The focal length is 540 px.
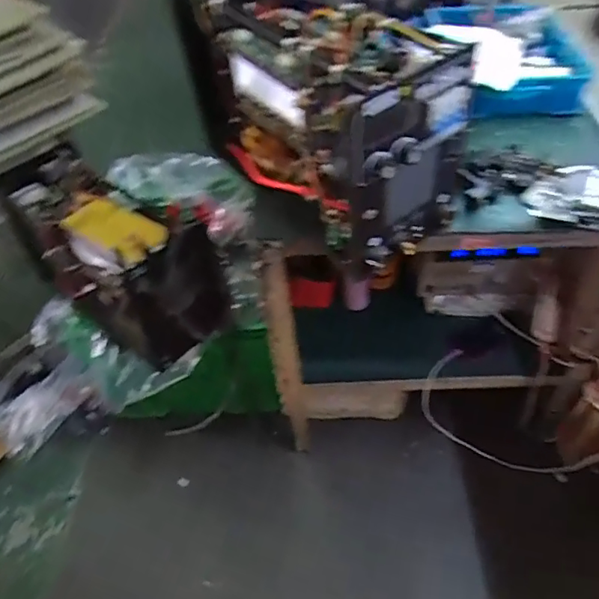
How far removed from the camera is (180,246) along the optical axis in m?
1.014

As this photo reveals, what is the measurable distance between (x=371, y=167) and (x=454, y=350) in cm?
70.8

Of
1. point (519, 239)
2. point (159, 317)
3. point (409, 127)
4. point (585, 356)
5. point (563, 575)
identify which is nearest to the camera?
point (409, 127)

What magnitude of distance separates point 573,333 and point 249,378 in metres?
0.749

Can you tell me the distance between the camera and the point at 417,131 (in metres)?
0.643

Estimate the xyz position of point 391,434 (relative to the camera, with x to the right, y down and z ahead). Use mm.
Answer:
(254, 370, 1480)

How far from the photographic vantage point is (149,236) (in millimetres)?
1066

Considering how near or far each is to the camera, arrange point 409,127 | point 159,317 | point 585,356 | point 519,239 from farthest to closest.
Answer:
point 585,356 > point 159,317 > point 519,239 > point 409,127

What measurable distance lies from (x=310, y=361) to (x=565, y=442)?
2.070 feet

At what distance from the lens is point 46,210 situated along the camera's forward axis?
1.131m

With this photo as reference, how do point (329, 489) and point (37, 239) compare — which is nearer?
point (37, 239)

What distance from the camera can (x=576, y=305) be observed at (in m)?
1.080

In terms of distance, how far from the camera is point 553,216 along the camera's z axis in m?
0.841

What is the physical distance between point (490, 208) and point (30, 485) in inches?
55.20

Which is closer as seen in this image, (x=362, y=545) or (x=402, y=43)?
(x=402, y=43)

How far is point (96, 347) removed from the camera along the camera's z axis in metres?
1.229

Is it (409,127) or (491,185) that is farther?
(491,185)

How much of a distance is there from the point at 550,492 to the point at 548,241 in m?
0.791

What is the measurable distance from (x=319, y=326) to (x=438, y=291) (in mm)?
297

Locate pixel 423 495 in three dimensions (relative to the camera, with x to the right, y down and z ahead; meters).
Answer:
(0.331, 0.521, 1.443)

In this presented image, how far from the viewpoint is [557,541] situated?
1.361 meters

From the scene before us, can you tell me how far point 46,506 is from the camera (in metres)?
1.483

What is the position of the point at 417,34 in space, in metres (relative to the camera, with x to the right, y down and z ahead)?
(0.151, -0.339, 0.671)
